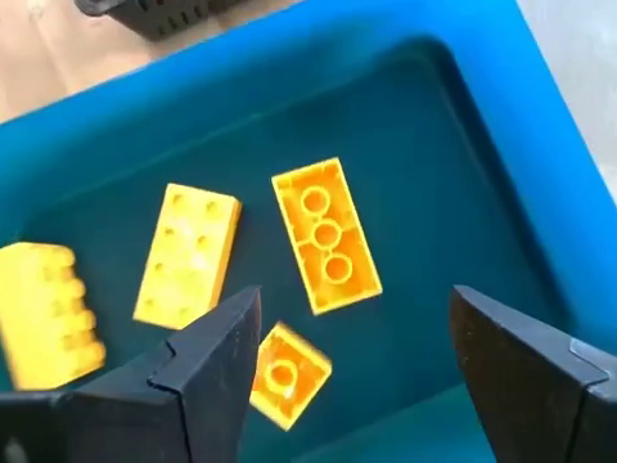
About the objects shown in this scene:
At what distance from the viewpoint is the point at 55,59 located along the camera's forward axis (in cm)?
22.1

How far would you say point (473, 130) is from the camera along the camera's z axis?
213mm

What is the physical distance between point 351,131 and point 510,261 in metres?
0.105

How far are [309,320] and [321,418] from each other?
0.048m

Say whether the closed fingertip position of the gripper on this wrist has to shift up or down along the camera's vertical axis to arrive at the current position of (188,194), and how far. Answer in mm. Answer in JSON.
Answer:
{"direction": "up", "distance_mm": 36}

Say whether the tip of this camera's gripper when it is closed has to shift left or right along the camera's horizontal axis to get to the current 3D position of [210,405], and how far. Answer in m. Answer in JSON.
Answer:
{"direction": "left", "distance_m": 0.030}

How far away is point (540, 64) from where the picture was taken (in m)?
0.155

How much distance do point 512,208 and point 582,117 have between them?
6.3 cm

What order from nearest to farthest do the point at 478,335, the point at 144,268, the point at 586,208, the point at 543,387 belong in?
the point at 543,387, the point at 478,335, the point at 586,208, the point at 144,268

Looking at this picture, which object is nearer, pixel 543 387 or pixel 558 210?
pixel 543 387

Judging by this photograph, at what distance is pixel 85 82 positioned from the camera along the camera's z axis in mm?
219

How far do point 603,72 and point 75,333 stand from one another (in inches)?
11.65

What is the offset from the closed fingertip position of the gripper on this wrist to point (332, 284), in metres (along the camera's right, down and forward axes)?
(-0.002, 0.005, 0.078)

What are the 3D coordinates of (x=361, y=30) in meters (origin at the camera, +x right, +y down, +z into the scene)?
(0.024, -0.089, 0.183)

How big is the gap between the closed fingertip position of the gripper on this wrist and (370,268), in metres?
0.078

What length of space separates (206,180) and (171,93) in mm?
52

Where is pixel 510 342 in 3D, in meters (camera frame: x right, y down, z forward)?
(0.037, 0.020, 0.075)

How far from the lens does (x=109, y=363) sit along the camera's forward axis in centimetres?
20.6

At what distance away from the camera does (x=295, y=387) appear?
184 millimetres

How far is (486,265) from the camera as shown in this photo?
0.210 metres

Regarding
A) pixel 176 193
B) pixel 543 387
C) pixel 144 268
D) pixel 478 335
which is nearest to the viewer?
pixel 543 387

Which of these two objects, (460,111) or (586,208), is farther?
(460,111)

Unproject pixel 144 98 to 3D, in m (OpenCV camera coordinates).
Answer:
(-0.065, -0.053, 0.167)

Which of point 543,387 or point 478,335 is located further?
point 478,335

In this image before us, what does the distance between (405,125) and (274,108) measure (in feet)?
0.225

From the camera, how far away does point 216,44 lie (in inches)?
6.11

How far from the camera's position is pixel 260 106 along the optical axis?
0.210 m
